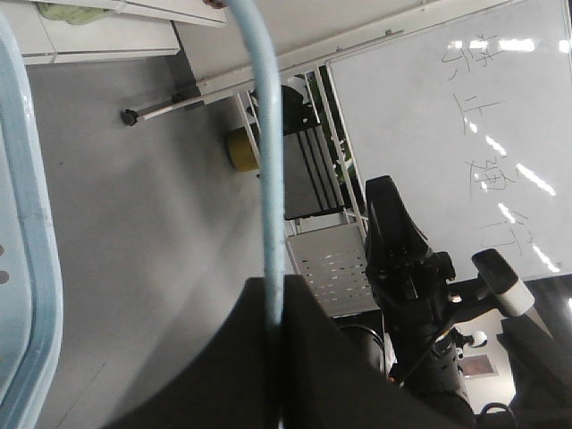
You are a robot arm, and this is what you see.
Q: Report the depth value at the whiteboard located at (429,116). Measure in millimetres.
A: 1783 millimetres.
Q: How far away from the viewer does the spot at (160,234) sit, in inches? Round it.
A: 71 inches.
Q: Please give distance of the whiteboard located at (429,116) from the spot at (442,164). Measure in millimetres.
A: 209 millimetres.
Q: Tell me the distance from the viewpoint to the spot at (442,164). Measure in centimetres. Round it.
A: 184 centimetres.
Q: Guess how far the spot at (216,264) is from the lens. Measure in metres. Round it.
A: 2.24 metres.
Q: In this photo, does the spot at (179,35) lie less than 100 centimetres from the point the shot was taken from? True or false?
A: False.
